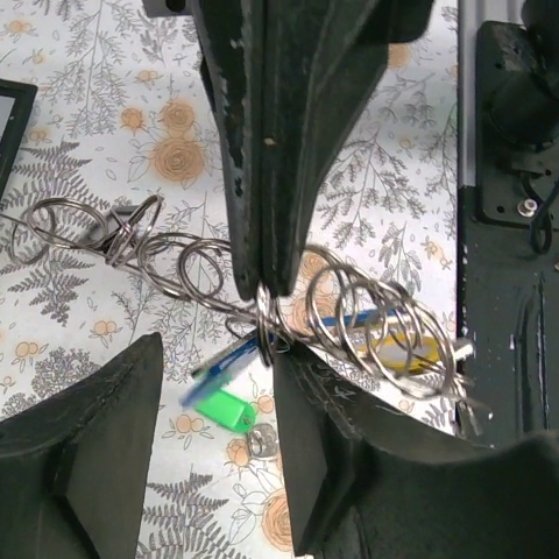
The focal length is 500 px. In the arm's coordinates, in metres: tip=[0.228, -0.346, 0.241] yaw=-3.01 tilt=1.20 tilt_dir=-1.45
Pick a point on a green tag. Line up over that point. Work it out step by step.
Green tag: pixel (223, 408)
Going straight down, the gripper lands at: (211, 409)
Error right in the picture ≈ 0.008 m
Error up in the picture ≈ 0.001 m
Picture right, in the arm's axes = (cos(yaw), sin(yaw)) = (cos(-3.01), sin(-3.01)) = (-0.991, -0.131)
Picture up, in the arm's axes = (-sin(yaw), cos(yaw)) = (0.131, -0.991)
Move = error right × picture right + error up × picture up = 0.008 × (-0.991, -0.131) + 0.001 × (0.131, -0.991) = (-0.008, -0.002) m
Target = tip + move = (0.228, -0.346) + (-0.008, -0.002) = (0.220, -0.348) m
Distance to move = √((-0.008)² + (-0.002)²) = 0.008 m
Lined up before moving (within 0.02 m)? 0.008 < 0.02, so yes
